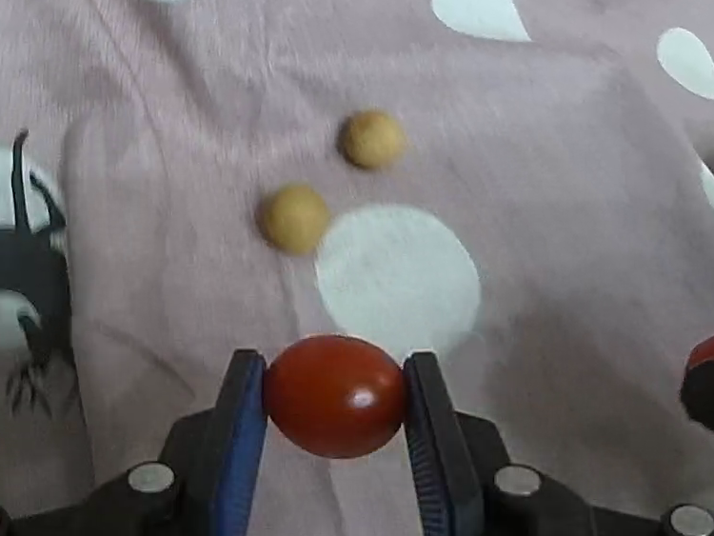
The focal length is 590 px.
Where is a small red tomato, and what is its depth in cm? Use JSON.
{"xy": [331, 392], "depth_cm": 10.6}
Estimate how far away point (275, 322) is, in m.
0.214
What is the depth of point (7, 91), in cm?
18.9
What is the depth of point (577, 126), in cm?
29.0
